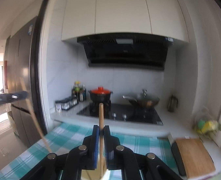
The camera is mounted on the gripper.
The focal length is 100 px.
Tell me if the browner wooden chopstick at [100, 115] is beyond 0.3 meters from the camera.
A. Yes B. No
B
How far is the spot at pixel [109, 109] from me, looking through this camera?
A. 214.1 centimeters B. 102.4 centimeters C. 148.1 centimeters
B
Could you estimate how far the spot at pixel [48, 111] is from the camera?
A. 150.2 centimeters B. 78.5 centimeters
B
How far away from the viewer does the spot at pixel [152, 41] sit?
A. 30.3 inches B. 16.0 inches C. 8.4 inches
A
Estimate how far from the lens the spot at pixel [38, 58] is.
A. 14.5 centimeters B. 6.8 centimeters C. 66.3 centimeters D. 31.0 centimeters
C
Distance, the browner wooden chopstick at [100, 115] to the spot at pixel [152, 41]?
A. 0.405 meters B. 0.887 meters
B
